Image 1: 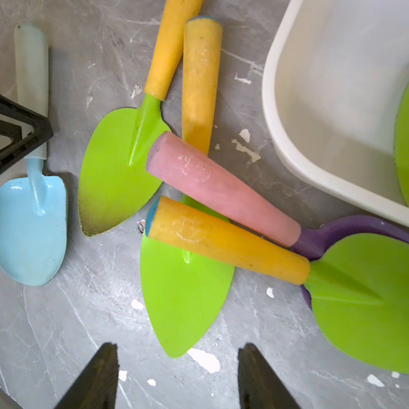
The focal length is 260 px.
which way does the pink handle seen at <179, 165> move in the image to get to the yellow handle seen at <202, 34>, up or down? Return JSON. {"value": "up"}
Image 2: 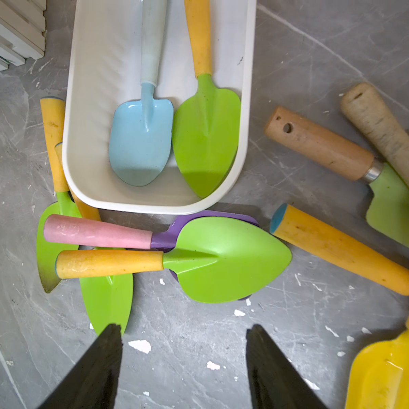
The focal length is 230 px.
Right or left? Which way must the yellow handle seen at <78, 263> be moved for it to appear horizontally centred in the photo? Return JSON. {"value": "right"}
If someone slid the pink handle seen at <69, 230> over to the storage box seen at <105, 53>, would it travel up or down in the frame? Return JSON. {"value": "up"}
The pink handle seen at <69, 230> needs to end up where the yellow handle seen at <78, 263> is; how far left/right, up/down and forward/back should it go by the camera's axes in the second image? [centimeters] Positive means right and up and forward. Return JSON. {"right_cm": 1.0, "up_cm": -2.8, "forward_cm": -0.2}
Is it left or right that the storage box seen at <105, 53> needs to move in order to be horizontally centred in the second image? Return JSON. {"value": "right"}
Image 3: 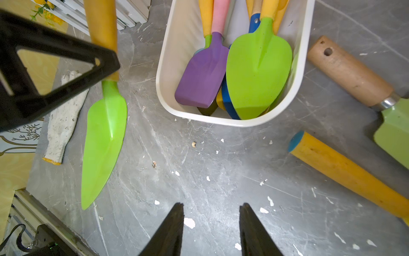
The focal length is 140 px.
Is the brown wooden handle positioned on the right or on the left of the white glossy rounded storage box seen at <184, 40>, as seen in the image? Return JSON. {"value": "right"}
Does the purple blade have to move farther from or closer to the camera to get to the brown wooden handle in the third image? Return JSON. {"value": "closer"}
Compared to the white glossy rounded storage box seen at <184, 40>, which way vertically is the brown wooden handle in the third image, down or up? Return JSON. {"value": "down"}
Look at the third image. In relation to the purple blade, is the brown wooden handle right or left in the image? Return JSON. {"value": "right"}
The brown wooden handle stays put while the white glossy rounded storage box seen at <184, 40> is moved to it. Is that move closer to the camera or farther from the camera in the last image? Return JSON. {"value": "closer"}
